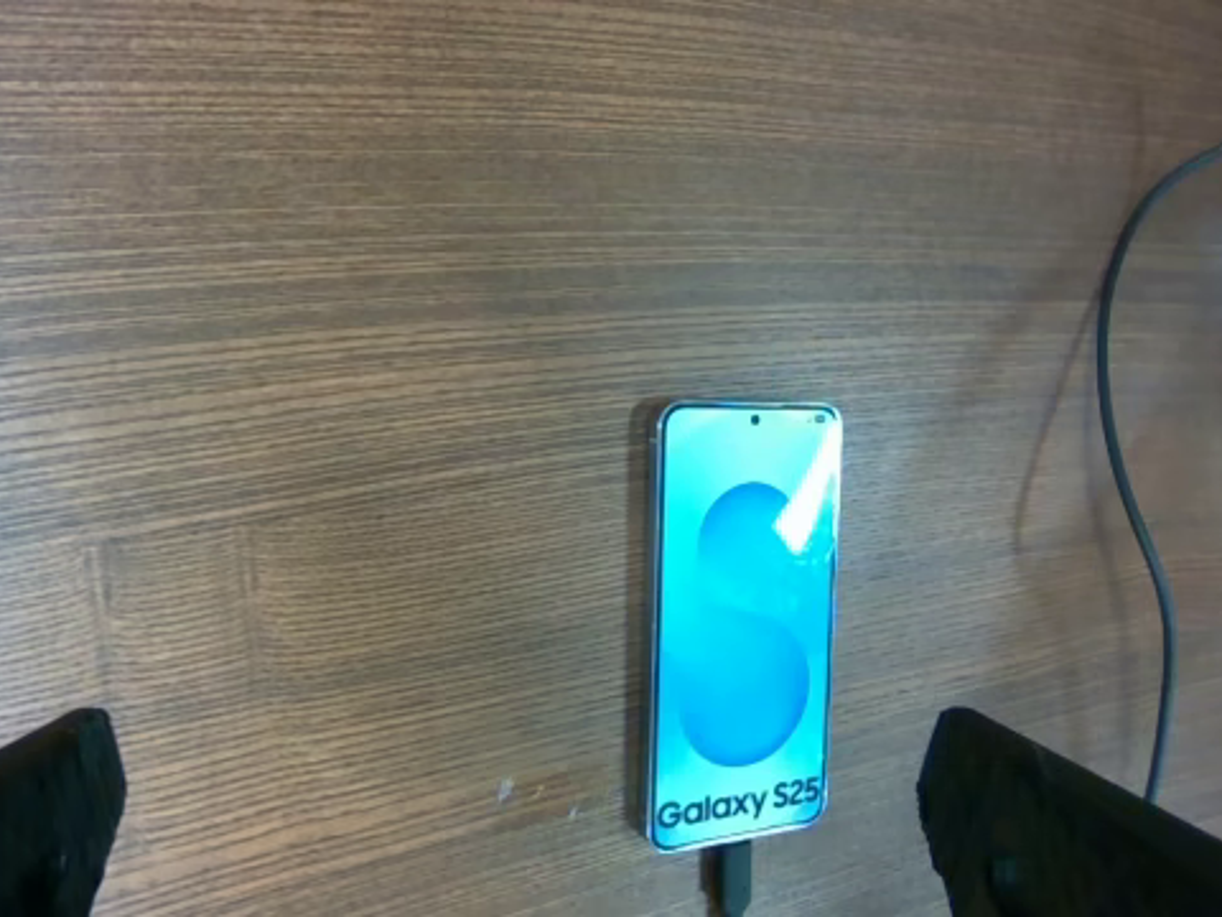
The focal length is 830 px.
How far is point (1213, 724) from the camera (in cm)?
37.9
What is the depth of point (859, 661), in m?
0.30
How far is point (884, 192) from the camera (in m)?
0.29
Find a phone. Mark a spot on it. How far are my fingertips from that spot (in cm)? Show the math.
Where the fingertips would meet: pixel (519, 754), depth ~ 9.5 cm
Phone: pixel (749, 457), depth ~ 26.7 cm
Ahead = object depth - fingertip depth = 26.7 - 9.5 = 17.2 cm
Right of the fingertips ~ 7.3 cm
Down from the fingertips ~ -3.5 cm
Total distance = sqrt(ahead**2 + right**2 + down**2) = sqrt(17.2**2 + 7.3**2 + (-3.5)**2) = 19.0 cm
